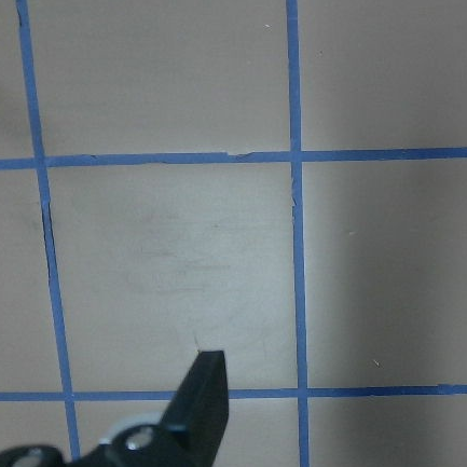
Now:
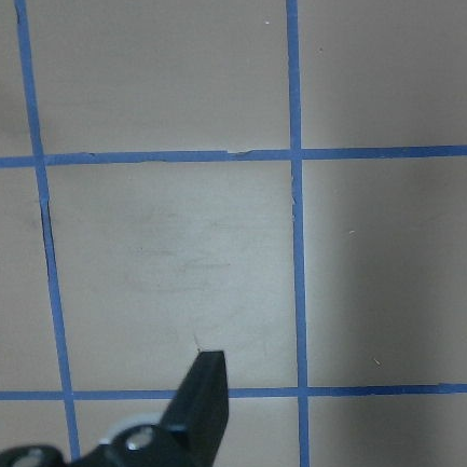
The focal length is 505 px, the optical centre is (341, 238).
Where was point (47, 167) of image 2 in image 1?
[49, 169]
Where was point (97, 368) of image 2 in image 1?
[98, 369]
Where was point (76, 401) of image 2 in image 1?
[76, 402]
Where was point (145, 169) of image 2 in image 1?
[145, 171]
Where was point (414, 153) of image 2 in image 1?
[414, 155]
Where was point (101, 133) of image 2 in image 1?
[102, 135]
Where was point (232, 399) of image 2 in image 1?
[232, 400]
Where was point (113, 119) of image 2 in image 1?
[114, 121]
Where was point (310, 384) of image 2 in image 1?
[309, 385]
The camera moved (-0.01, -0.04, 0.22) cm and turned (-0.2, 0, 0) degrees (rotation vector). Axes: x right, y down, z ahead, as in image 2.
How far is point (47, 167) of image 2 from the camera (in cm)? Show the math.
Match in image 1: (49, 169)
Lens distortion: small
Corrected for the turn = (49, 169) rotated by (0.2, 0, 0) degrees = (49, 167)
Disparity in x = 49 - 47 = 2 px, too small to triangulate
Estimated depth ~ 46.5 cm
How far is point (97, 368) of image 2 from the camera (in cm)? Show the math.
Match in image 1: (98, 369)
Lens distortion: small
Corrected for the turn = (98, 369) rotated by (0.2, 0, 0) degrees = (98, 367)
Disparity in x = 98 - 97 = 1 px, too small to triangulate
Estimated depth ~ 50.3 cm
